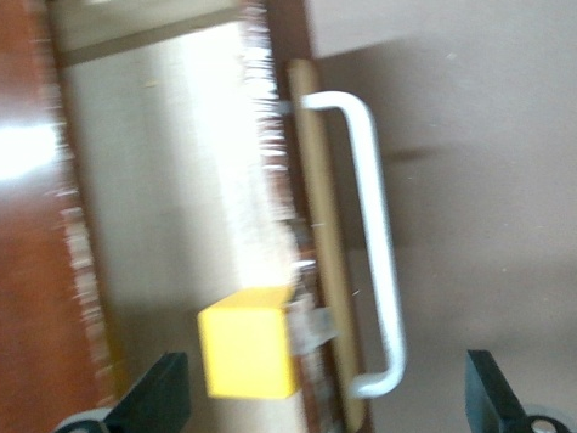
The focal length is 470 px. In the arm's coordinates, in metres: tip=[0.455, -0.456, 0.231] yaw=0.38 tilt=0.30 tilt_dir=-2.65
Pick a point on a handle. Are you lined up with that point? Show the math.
Handle: at (368, 384)
Going straight down, the gripper lands at: (431, 229)
Offset right in the picture ~ -0.011 m
Offset up in the picture ~ -0.054 m
Picture right, in the arm's axes = (cos(yaw), sin(yaw)) = (cos(0.38), sin(0.38)) = (0.929, 0.371)
Picture up, in the arm's axes = (-sin(yaw), cos(yaw)) = (-0.371, 0.929)
Move = offset right * picture right + offset up * picture up = -0.011 * (0.929, 0.371) + (-0.054) * (-0.371, 0.929) = (0.010, -0.054) m
New position = tip + move = (0.455, -0.456) + (0.010, -0.054) = (0.465, -0.510) m
Distance to move = sqrt(0.010**2 + (-0.054)**2) = 0.055 m
Lined up (within 0.02 m)? 0.055 >= 0.02, so no
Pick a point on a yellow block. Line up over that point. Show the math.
Yellow block: at (244, 330)
Going straight down, the gripper lands at: (431, 229)
Offset right in the picture ~ -0.059 m
Offset up in the picture ~ -0.011 m
Picture right, in the arm's axes = (cos(yaw), sin(yaw)) = (cos(0.38), sin(0.38)) = (0.929, 0.371)
Picture up, in the arm's axes = (-sin(yaw), cos(yaw)) = (-0.371, 0.929)
Move = offset right * picture right + offset up * picture up = -0.059 * (0.929, 0.371) + (-0.011) * (-0.371, 0.929) = (-0.051, -0.032) m
New position = tip + move = (0.455, -0.456) + (-0.051, -0.032) = (0.404, -0.488) m
Distance to move = sqrt((-0.051)**2 + (-0.032)**2) = 0.060 m
Already lined up (within 0.02 m)? 0.060 >= 0.02, so no
